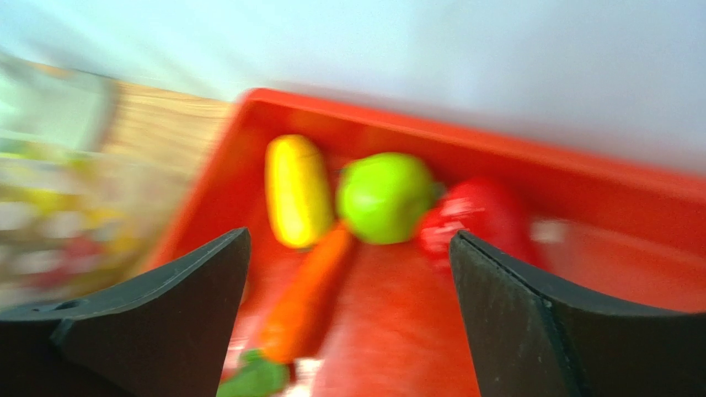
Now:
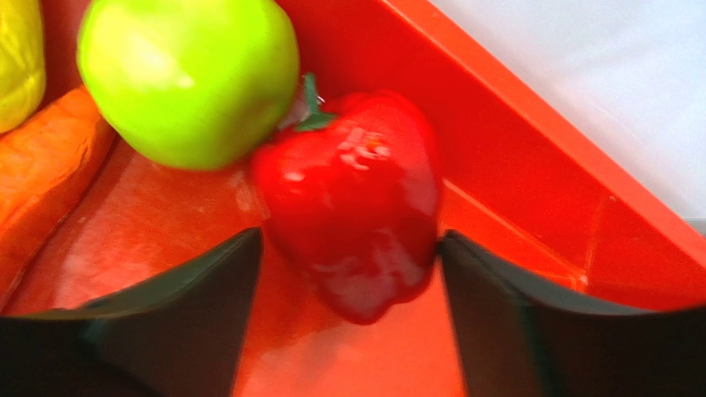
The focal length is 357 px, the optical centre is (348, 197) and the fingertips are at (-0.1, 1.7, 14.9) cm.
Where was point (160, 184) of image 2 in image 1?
[380, 255]
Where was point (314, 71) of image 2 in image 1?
[443, 180]
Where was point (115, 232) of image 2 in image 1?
[361, 282]
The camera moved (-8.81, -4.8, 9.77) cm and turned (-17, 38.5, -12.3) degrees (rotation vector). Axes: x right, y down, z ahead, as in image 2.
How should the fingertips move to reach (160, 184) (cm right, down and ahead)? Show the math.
Match in image 1: (380, 255)
Lens distortion: small
Corrected for the turn = (380, 255) rotated by (17, -38.5, 12.3) degrees = (109, 121)
Parallax in y = 121 − 184 = -63 px
Pixels from centre = 121 − 197 = -76 px
Depth = (focal length × move down − pixels from centre × move ahead) / parallax = (357 × (-4.8) − (-76) × 9.77) / (-63) = (-1713.6 − (-742.52)) / (-63) = -971.08 / (-63) = 15.4 cm
Right of the camera = (x − centre x) × depth / focal length = (160 − 348) × 15.4 / 357 = -8.1 cm
Down from the camera = (y − centre y) × depth / focal length = (184 − 197) × 15.4 / 357 = -0.6 cm
Offset = (right, down, depth) − fingertips = (-8.1, -0.6, 15.4) − (-0.1, 1.7, 14.9) = (-8.0, -2.3, 0.5) cm
Between the fingers? no
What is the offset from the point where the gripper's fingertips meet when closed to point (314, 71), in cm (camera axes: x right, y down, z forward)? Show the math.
Match in image 1: (443, 180)
Lens distortion: small
Corrected for the turn = (443, 180) rotated by (17, -38.5, 12.3) degrees = (205, 57)
Parallax in x = 205 − 314 = -109 px
Pixels from centre = 205 − 348 = -143 px
Depth = (focal length × move right − pixels from centre × move ahead) / parallax = (357 × (-8.81) − (-143) × 9.77) / (-109) = (-3145.17 − (-1397.11)) / (-109) = -1748.06 / (-109) = 16.0 cm
Right of the camera = (x − centre x) × depth / focal length = (314 − 348) × 16.0 / 357 = -1.5 cm
Down from the camera = (y − centre y) × depth / focal length = (71 − 197) × 16.0 / 357 = -5.6 cm
Offset = (right, down, depth) − fingertips = (-1.5, -5.6, 16.0) − (-0.1, 1.7, 14.9) = (-1.4, -7.3, 1.1) cm
Between the fingers? no
